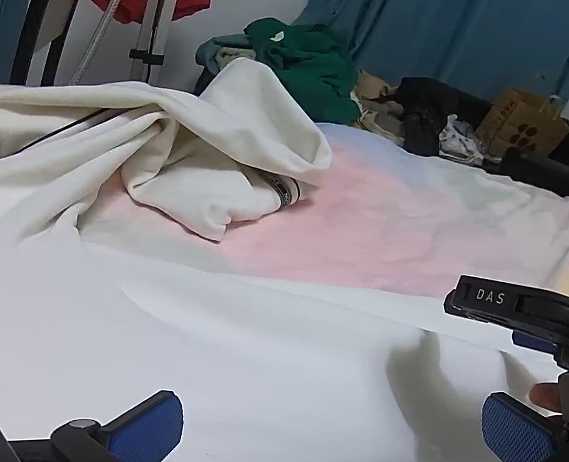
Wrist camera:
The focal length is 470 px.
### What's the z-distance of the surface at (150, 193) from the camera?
The surface at (150, 193) sits about 48.3 cm away.

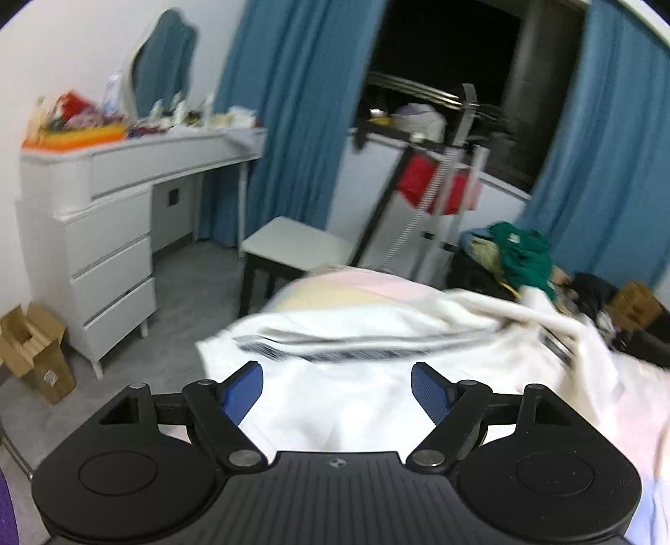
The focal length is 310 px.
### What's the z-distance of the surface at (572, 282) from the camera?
The surface at (572, 282) sits about 142.2 cm away.

